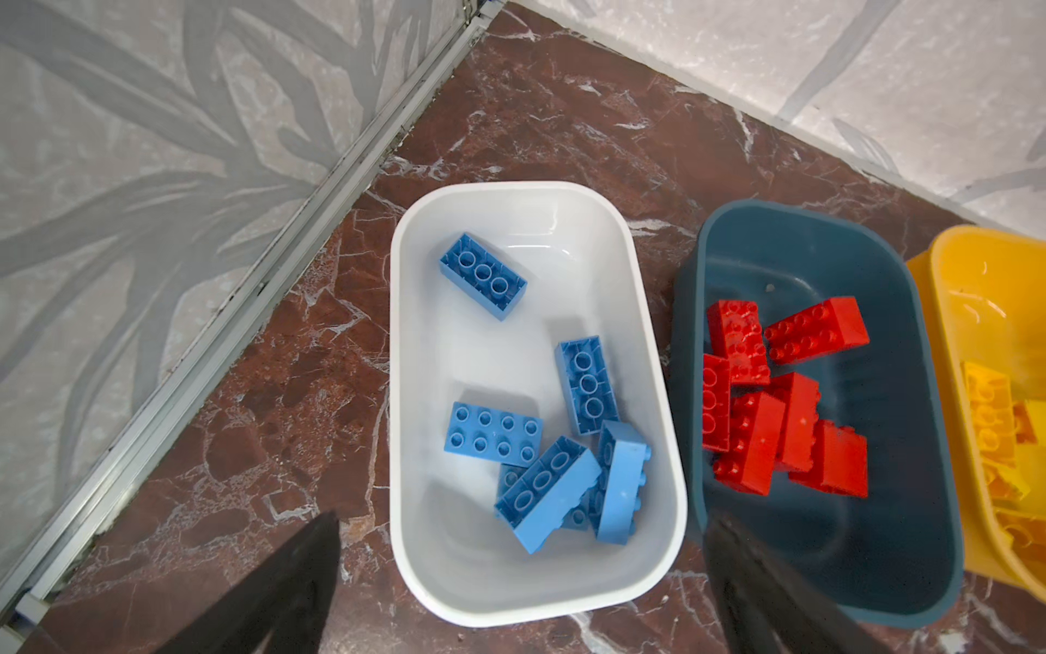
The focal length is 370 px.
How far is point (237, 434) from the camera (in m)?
0.255
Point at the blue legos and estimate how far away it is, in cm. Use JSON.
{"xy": [491, 437], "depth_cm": 25.0}
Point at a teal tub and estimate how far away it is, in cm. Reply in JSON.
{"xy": [905, 565], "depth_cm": 22.3}
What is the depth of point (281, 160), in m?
0.322
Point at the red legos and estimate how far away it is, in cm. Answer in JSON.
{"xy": [753, 442], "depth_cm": 25.1}
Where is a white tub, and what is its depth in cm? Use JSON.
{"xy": [527, 595], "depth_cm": 18.9}
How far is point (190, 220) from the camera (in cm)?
27.5
